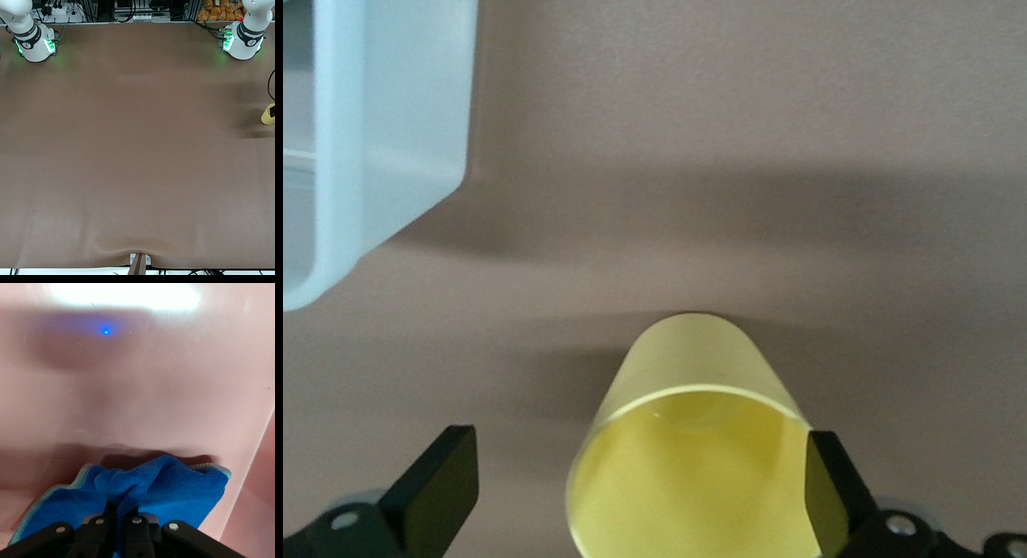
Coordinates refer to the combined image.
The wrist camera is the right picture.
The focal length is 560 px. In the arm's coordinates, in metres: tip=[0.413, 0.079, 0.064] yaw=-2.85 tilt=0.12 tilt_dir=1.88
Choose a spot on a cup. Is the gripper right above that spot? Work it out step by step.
Cup: pixel (689, 474)
Spot straight below the gripper: (653, 364)
Offset right in the picture: about 0.014 m
Offset up in the picture: about -0.033 m
Picture right, in the arm's axes = (cos(yaw), sin(yaw)) = (cos(-2.85), sin(-2.85)) = (-0.958, -0.287)
Picture up, in the arm's axes = (-sin(yaw), cos(yaw)) = (0.287, -0.958)
Move = offset right * picture right + offset up * picture up = 0.014 * (-0.958, -0.287) + (-0.033) * (0.287, -0.958) = (-0.023, 0.028) m
Goal = tip + move = (0.413, 0.079) + (-0.023, 0.028) = (0.390, 0.107) m
Distance to move = sqrt((-0.023)^2 + 0.028^2) = 0.036 m
Lined up (within 0.02 m)? 0.036 >= 0.02, so no
